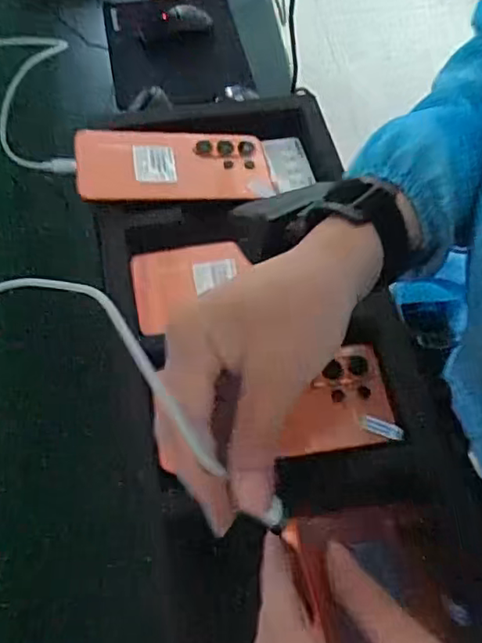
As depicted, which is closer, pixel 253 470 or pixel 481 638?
pixel 253 470

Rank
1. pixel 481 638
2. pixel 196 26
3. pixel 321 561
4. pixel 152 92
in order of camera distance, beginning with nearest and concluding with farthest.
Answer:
1. pixel 321 561
2. pixel 481 638
3. pixel 152 92
4. pixel 196 26

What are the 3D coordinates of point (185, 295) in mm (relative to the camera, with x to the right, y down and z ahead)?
(-46, -22, 500)

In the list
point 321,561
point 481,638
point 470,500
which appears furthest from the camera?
point 470,500

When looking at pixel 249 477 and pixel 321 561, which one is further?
pixel 321 561

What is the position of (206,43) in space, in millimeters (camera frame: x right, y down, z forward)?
(-52, -410, 865)

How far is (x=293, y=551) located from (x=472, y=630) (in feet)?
0.55

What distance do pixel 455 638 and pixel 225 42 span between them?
2.631 feet

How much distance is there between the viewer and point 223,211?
51.5cm

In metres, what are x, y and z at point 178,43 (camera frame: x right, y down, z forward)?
(-0.091, -0.408, 0.859)

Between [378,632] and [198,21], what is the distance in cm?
82.6

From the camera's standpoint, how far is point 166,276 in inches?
19.51

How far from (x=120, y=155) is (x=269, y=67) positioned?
0.69 meters

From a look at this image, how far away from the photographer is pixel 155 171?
20.28 inches

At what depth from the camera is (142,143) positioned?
1.729 ft

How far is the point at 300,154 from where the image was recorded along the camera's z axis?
22.48 inches

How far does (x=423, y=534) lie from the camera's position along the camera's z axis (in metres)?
0.40

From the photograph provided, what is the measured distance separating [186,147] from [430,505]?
0.35 m

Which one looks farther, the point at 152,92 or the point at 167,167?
the point at 152,92

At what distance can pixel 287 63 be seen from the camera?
111.6 centimetres

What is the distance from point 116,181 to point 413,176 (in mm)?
278

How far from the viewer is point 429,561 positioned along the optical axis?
39.4cm

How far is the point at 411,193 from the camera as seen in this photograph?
0.30m
